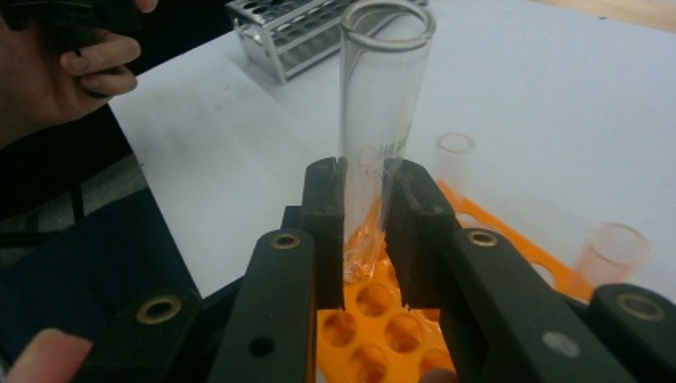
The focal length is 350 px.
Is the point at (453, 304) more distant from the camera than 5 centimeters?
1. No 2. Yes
2.
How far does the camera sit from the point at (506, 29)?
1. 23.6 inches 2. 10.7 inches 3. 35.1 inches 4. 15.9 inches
4.
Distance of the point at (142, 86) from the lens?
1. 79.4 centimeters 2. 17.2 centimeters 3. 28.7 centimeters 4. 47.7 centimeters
4.
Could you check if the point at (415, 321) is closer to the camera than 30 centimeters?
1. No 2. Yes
2.
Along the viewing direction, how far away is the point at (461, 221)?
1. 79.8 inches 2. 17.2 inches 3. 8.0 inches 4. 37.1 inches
3.
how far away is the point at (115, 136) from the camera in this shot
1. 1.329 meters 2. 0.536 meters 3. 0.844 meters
1.
